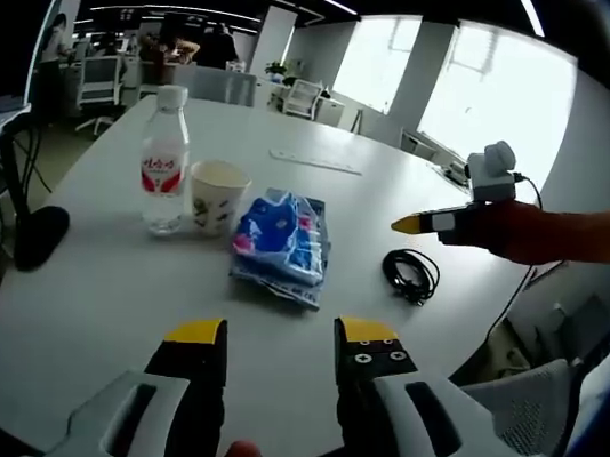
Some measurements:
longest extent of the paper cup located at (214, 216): 8.9 centimeters
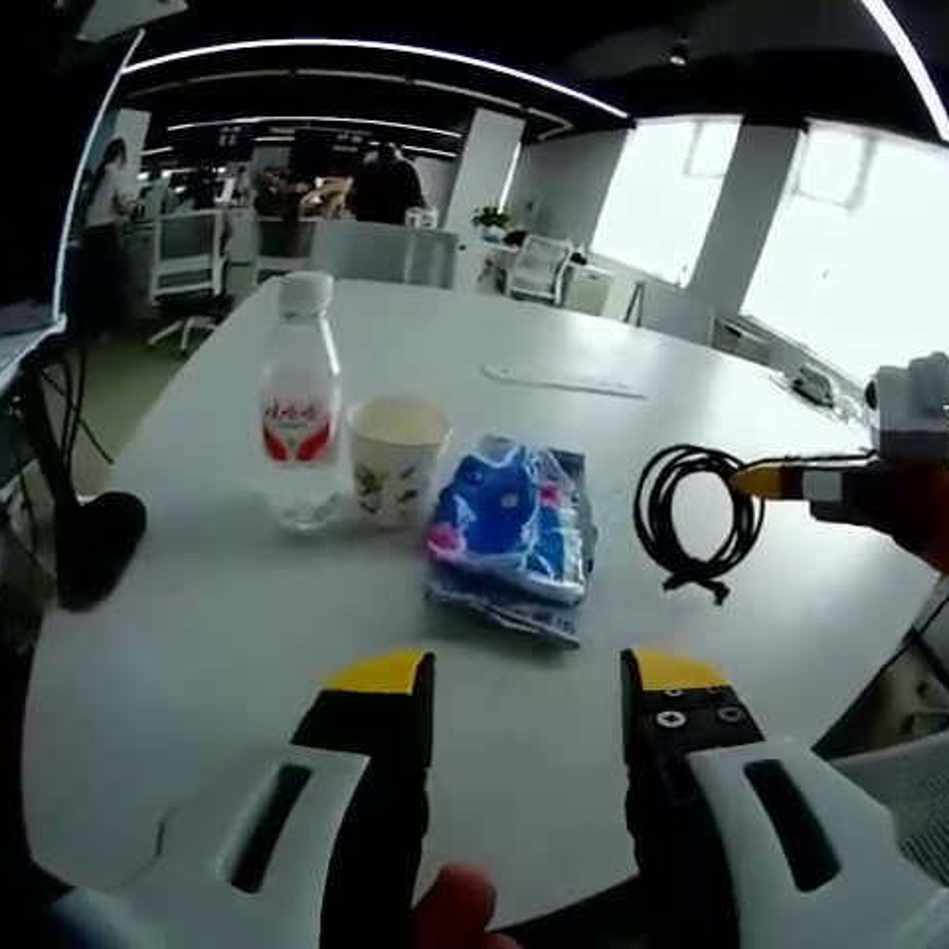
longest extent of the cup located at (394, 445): 9.4 centimeters
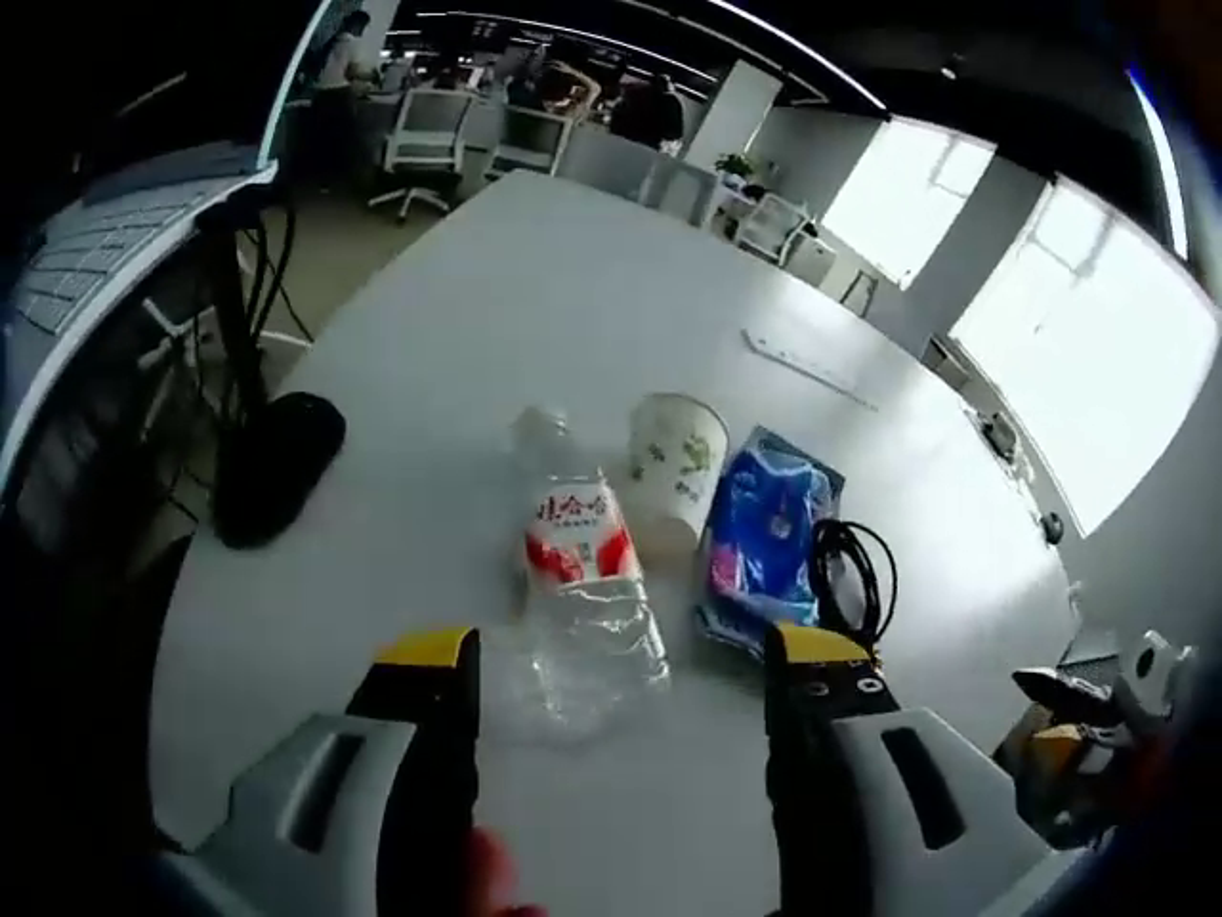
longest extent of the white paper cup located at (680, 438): 9.5 centimeters
